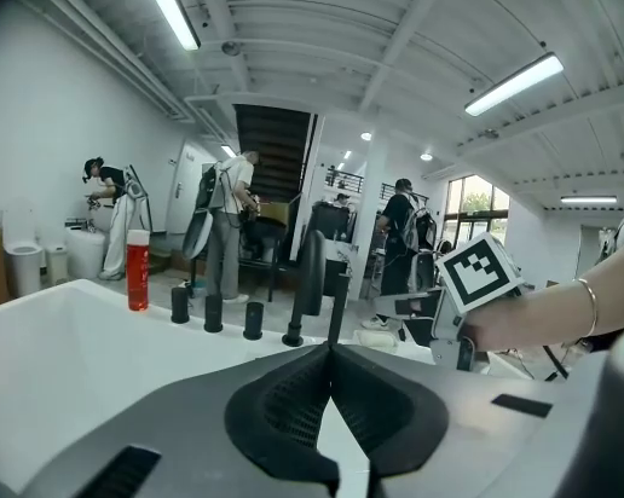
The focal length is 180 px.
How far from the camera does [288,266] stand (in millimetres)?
2892

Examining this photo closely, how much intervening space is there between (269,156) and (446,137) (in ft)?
12.49

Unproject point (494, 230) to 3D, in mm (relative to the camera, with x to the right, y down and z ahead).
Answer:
(7295, -827, 5346)

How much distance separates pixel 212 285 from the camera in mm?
1999

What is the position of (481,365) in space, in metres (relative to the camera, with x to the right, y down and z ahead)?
(0.208, 0.146, 0.147)

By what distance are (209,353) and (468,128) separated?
13.784 ft

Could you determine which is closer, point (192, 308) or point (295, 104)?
point (192, 308)

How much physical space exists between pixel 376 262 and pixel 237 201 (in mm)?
2429

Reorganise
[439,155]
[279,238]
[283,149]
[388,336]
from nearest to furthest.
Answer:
[388,336]
[279,238]
[439,155]
[283,149]

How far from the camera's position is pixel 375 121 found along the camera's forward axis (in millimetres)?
2633

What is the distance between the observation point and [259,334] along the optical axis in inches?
18.94

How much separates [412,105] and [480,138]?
1.44m

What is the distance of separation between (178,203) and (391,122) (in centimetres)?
506.7

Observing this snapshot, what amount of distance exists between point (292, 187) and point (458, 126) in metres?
3.95

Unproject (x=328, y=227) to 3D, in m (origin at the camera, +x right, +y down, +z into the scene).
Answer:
(0.266, -0.351, 2.986)

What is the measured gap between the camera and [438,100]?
6.363 ft

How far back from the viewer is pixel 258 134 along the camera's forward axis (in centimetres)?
350.1

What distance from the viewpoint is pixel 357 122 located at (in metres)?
2.79

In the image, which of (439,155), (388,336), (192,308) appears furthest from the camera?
(439,155)

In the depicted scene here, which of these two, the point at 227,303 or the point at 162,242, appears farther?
the point at 162,242

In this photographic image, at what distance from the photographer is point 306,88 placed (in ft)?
8.02

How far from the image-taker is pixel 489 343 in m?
0.14

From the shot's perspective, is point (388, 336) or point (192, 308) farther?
point (192, 308)
